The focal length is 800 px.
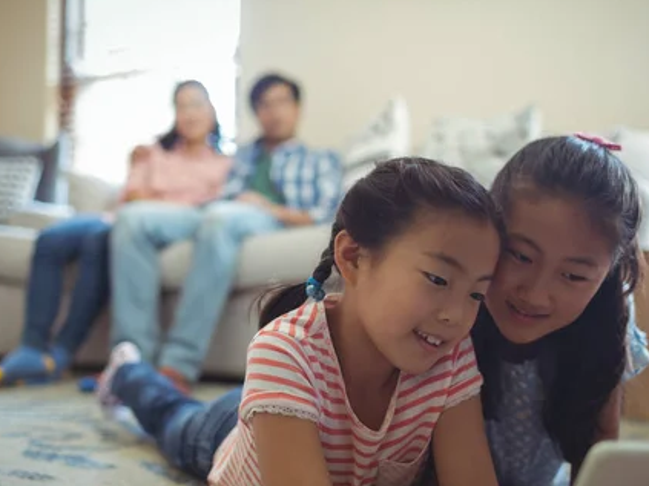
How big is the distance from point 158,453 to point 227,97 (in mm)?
2200

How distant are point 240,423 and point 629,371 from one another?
499 millimetres

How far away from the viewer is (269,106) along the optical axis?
8.31 ft

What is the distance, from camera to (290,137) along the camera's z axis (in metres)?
2.59

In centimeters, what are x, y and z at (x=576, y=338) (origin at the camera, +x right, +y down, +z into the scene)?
(30, 11, 95)

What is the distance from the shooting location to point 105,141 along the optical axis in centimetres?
387

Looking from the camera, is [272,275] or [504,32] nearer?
[272,275]

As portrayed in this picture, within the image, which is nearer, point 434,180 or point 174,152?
point 434,180

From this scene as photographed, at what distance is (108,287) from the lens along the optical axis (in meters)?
2.39

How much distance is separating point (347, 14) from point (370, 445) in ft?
8.44

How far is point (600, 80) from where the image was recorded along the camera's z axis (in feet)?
8.72

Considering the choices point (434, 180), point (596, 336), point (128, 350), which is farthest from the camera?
point (128, 350)

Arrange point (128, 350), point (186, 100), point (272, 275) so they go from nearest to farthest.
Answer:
point (128, 350) < point (272, 275) < point (186, 100)

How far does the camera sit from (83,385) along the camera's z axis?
204 centimetres

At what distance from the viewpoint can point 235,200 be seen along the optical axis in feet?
8.13

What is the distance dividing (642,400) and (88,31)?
2.96m

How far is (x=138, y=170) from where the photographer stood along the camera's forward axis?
2684mm

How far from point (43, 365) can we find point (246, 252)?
620 millimetres

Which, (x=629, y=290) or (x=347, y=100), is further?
(x=347, y=100)

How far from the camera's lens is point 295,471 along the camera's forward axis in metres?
0.71

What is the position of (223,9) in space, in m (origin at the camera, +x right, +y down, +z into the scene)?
(-0.39, -0.90, 3.14)

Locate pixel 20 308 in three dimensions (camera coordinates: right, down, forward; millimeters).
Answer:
(-943, 205, 2509)

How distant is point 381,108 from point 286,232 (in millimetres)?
1058
